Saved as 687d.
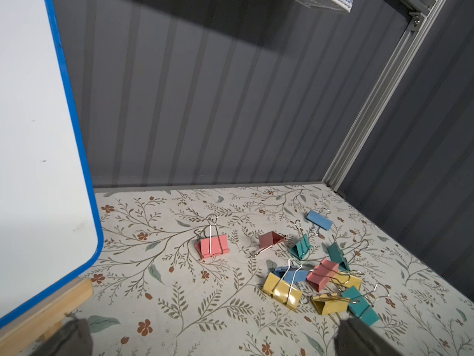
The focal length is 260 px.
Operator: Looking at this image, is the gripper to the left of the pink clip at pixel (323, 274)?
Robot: Yes
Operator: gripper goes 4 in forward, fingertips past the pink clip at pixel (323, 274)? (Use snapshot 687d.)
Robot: No
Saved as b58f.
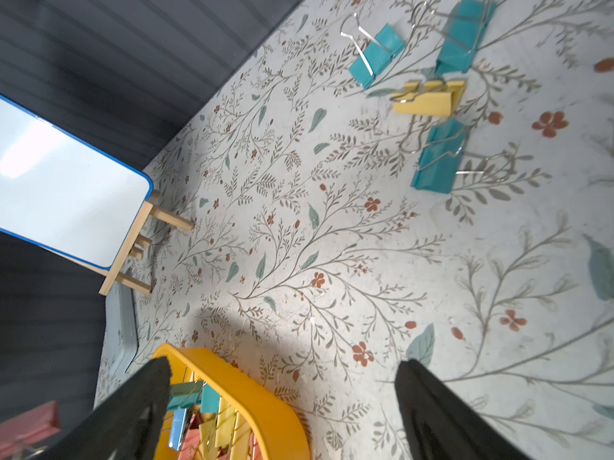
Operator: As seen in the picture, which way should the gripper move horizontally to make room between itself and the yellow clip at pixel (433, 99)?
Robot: Left
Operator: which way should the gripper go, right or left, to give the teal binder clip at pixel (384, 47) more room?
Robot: Left
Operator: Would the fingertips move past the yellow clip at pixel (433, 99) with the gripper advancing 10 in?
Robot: Yes
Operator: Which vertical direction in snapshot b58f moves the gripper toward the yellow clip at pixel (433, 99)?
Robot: Up
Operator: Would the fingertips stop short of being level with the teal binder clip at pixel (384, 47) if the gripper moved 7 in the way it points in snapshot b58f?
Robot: Yes
